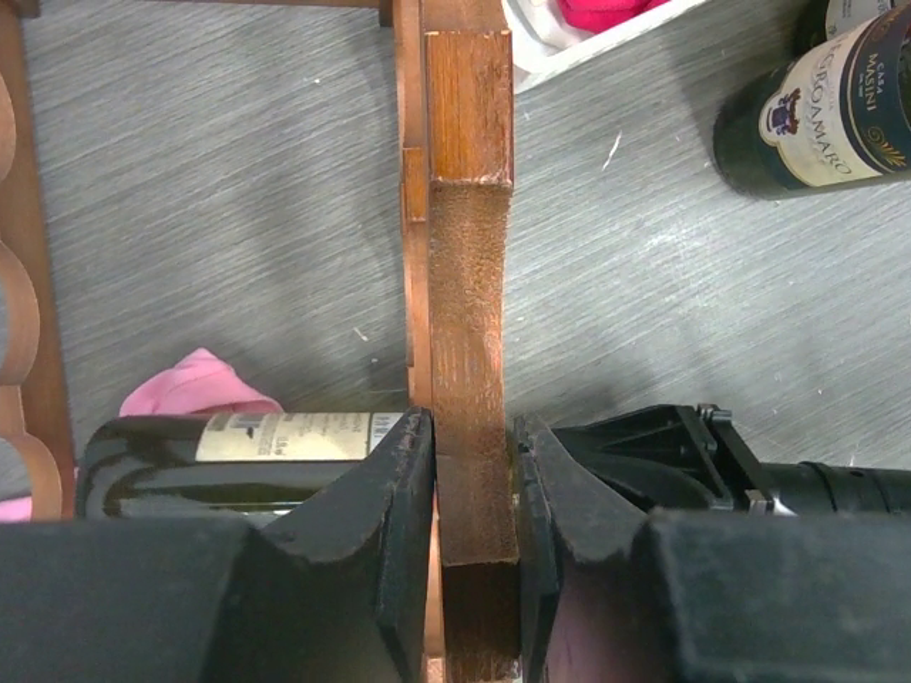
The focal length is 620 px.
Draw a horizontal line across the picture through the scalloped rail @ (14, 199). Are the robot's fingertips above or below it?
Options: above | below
below
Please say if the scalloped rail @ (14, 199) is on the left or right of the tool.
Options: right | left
left
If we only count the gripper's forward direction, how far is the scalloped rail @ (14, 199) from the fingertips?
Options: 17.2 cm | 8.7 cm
17.2 cm
